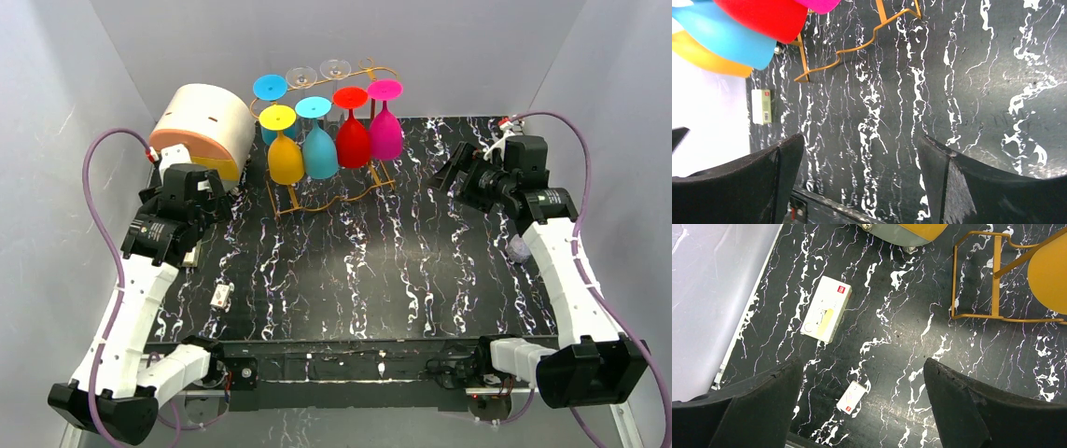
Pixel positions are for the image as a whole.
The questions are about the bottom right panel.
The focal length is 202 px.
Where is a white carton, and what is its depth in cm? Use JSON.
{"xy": [827, 309], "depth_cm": 36.2}
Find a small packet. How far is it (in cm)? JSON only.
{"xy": [851, 396], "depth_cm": 37.3}
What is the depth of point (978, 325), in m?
0.390
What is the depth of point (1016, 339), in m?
0.387
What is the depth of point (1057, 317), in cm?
38.9
